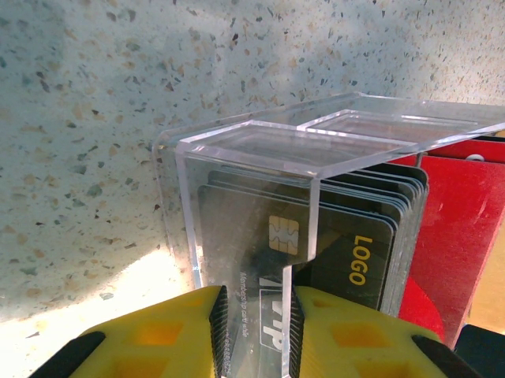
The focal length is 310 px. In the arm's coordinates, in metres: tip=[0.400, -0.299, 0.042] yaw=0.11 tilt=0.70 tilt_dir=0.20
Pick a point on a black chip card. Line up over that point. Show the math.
Black chip card: at (355, 252)
Spot straight below the gripper: (256, 301)
Gap right in the image: about 0.013 m
Gap up in the image: about 0.025 m
Image right, in the arm's axes = (cos(yaw), sin(yaw)) = (cos(0.11), sin(0.11)) = (0.994, 0.110)
Image up, in the arm's axes = (-sin(yaw), cos(yaw)) = (-0.110, 0.994)
Move = gap right * image right + gap up * image up = 0.013 * (0.994, 0.110) + 0.025 * (-0.110, 0.994) = (0.010, 0.026) m
Goal = tip + move = (0.400, -0.299) + (0.010, 0.026) = (0.410, -0.273) m
Distance to move = sqrt(0.010^2 + 0.026^2) = 0.028 m
Lined up to begin with (within 0.02 m)? 0.028 >= 0.02, so no
